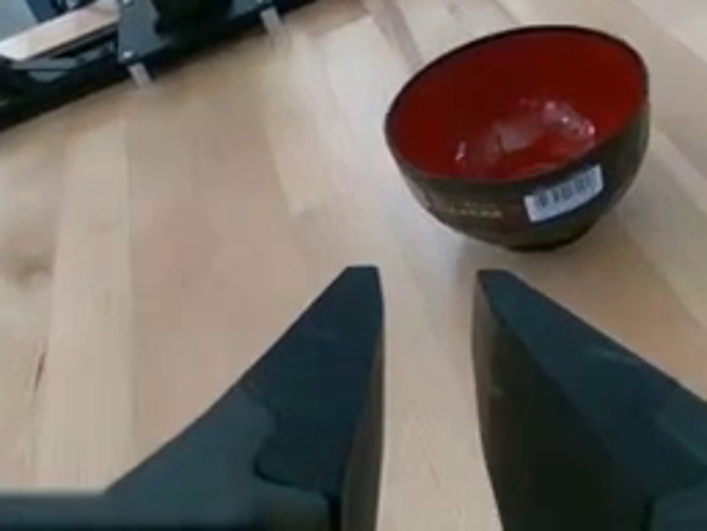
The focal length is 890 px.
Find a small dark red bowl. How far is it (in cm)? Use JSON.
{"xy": [518, 116], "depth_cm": 43.0}
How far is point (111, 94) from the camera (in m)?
0.685
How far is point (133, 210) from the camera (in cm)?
54.3
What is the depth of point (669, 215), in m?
0.396
